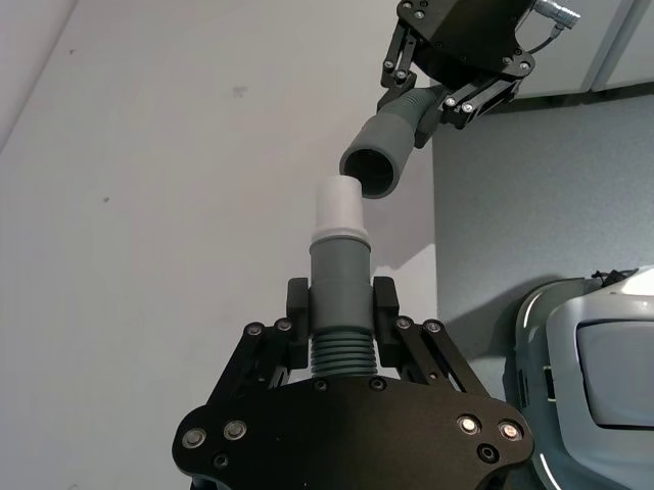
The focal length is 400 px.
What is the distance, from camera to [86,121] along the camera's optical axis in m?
0.450

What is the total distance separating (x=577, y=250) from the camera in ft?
4.038

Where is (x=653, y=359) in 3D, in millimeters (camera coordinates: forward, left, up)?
(706, -580, -202)

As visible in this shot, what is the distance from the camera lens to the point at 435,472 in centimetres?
9.3

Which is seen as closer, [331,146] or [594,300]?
[331,146]

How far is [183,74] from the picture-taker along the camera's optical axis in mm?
449

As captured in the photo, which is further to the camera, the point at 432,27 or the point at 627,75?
the point at 627,75

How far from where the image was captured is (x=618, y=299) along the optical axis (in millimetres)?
790

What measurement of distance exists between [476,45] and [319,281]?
0.624 ft

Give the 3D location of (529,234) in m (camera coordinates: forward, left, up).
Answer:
(1.270, -0.646, 0.037)

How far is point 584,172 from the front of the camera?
1.320m

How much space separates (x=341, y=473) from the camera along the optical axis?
0.095 m

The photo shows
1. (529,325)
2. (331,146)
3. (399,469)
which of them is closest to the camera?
(399,469)

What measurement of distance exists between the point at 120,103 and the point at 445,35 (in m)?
0.369

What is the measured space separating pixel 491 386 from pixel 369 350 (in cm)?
114.0

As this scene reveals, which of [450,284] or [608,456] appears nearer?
[608,456]

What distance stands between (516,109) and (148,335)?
150.0cm

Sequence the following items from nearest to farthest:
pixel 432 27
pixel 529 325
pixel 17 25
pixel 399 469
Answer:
pixel 399 469, pixel 432 27, pixel 17 25, pixel 529 325

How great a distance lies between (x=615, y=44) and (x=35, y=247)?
1.538 m

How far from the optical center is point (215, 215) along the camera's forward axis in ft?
1.231

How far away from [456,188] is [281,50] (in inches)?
41.24

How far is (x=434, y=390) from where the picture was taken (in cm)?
11.6

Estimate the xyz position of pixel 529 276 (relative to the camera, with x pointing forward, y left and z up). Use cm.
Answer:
(122.3, -62.3, -9.2)
